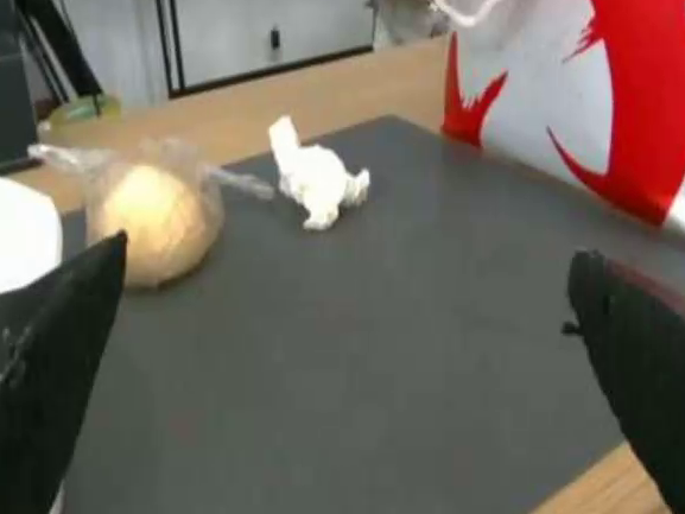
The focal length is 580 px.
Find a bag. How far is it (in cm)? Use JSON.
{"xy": [659, 45], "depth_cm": 35.4}
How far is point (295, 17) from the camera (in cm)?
354.3
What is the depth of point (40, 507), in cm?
9.3
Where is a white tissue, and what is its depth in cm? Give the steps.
Pixel: (315, 179)
Edge pixels: (277, 121), (341, 207)
Apparent size = √((341 − 277)² + (207 − 121)²) = 107 px
True size ≈ 8.2 cm
Depth = focal length × true size ÷ apparent size = 580 × 8.2 ÷ 107 = 44.4 cm
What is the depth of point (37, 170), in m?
0.605
